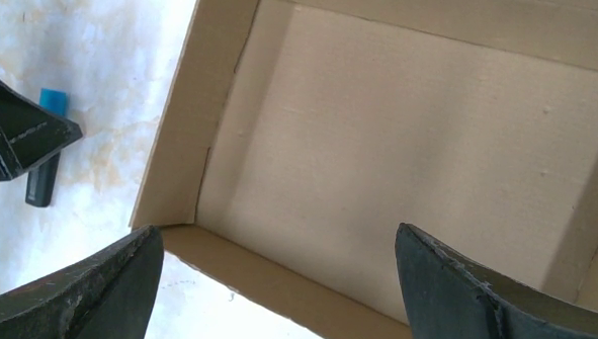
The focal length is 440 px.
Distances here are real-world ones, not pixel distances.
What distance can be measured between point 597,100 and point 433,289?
194mm

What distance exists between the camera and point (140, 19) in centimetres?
35.9

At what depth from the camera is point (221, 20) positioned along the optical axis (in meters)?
0.287

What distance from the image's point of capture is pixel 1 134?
0.294 meters

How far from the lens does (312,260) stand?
297mm

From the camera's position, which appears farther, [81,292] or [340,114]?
[340,114]

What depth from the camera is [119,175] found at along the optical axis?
1.184ft

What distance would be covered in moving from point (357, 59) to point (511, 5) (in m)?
0.101

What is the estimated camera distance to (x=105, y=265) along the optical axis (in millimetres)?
102

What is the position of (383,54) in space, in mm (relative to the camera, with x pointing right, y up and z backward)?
(55, 75, -284)

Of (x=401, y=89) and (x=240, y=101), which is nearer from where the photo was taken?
(x=401, y=89)

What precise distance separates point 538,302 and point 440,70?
0.209 m

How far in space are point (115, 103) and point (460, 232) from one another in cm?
28.7

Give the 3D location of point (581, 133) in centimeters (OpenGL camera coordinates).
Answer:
(15.6, 2.0, -24.3)

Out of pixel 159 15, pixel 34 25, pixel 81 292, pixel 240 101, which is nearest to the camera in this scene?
pixel 81 292

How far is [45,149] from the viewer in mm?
335

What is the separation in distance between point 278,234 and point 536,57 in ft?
0.636

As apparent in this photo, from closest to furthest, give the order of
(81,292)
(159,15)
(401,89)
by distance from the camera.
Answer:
1. (81,292)
2. (401,89)
3. (159,15)

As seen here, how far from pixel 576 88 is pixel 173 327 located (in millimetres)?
316

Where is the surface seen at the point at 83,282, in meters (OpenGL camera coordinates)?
(-0.046, -0.024, -0.091)

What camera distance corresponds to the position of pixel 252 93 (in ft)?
1.043

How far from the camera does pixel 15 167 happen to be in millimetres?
300

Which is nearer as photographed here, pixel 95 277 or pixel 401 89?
pixel 95 277
